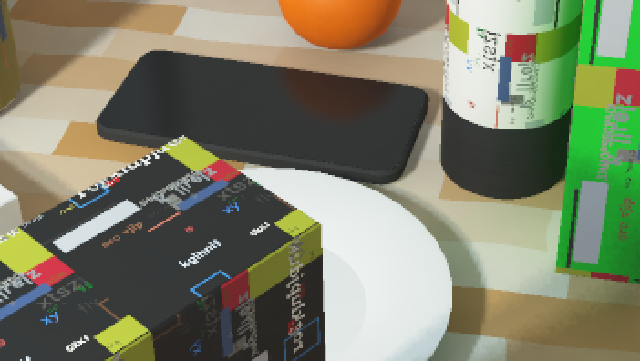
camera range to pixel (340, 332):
58 centimeters
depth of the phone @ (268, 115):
69 centimeters
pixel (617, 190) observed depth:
57 centimeters
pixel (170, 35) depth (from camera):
77 centimeters
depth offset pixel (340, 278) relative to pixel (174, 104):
-10 centimeters
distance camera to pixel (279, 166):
67 centimeters
